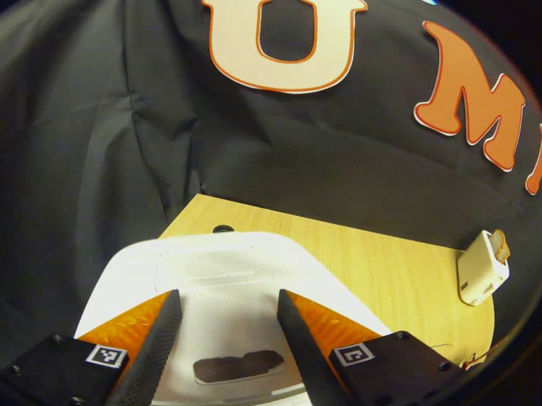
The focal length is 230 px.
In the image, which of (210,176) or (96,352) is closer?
(96,352)

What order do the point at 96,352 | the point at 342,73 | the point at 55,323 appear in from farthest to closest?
the point at 55,323 > the point at 342,73 > the point at 96,352

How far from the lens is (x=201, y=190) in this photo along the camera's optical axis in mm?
471

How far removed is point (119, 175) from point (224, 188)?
10.39 inches

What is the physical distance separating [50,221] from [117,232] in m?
0.19

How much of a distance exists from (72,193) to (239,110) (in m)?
0.41

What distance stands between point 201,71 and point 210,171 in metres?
0.23

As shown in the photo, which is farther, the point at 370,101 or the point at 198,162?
the point at 198,162

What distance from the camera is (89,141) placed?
0.35 m

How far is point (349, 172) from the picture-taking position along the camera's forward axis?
327 mm

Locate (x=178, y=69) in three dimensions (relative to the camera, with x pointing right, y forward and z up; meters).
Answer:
(-0.158, 0.322, 0.290)

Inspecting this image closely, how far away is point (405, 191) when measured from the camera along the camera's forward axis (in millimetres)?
315

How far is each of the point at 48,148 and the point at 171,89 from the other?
298 mm

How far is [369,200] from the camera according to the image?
347 millimetres

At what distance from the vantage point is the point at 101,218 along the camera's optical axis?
41.9cm

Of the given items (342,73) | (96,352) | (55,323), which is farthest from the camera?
(55,323)

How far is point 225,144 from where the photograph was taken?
376 mm

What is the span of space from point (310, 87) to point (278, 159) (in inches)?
5.53

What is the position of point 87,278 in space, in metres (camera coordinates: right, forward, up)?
(-0.481, 0.416, -0.241)

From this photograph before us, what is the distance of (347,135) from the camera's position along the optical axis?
294 millimetres

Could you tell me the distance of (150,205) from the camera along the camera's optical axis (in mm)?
506

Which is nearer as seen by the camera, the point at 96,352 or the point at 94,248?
the point at 96,352

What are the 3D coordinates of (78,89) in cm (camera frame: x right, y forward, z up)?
(-38.7, 27.7, 28.7)
